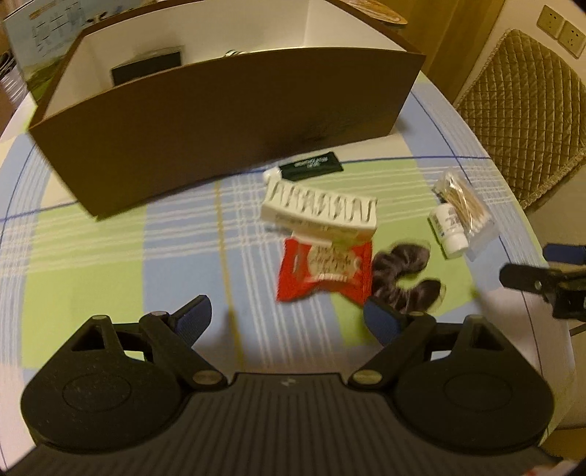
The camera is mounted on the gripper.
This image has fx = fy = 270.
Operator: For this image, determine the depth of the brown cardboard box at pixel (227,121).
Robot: 19.8 cm
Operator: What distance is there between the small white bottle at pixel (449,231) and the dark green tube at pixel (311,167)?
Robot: 14.3 cm
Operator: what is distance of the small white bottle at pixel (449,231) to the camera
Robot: 22.1 cm
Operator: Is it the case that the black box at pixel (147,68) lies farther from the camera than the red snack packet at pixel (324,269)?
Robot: yep
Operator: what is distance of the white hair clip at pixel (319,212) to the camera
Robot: 19.4 cm
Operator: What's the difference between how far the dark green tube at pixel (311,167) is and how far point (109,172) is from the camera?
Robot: 7.4 cm
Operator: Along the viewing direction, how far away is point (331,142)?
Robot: 27.4 cm
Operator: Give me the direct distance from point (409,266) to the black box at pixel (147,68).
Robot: 31.0 cm
